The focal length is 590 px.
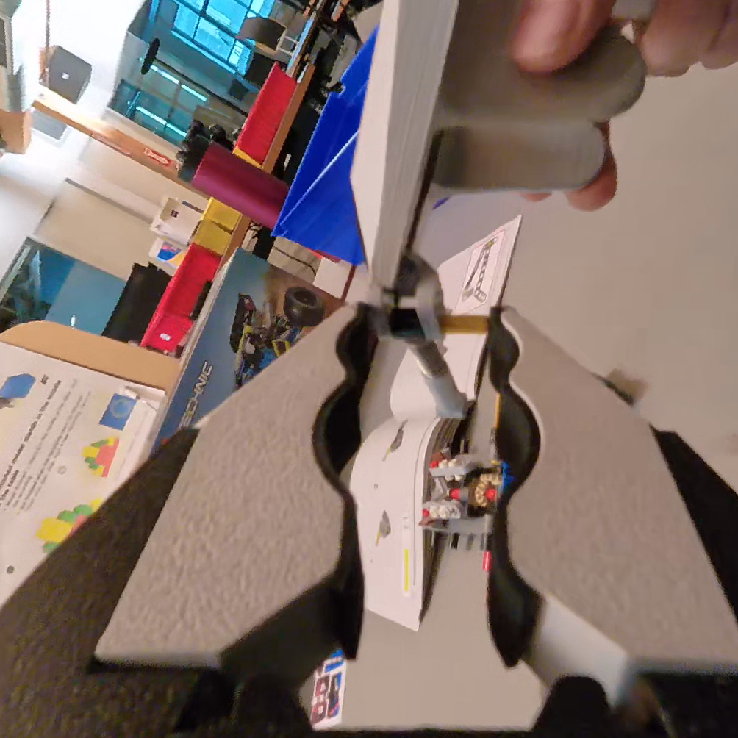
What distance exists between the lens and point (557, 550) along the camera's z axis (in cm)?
7.3

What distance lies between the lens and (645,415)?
0.758ft

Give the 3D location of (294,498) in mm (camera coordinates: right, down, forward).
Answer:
(-10, 18, 83)

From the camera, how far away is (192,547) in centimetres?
7.8

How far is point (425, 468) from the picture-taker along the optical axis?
328 mm

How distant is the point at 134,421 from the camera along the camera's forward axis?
563 mm

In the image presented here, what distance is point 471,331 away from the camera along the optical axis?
0.141m

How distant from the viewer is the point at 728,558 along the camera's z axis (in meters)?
0.070

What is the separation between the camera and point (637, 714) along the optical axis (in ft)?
0.197

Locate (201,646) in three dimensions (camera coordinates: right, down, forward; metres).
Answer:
(-0.018, 0.030, 0.066)

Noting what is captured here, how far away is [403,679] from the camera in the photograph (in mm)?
306

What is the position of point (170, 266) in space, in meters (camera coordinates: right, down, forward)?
(-0.796, -0.418, 2.545)
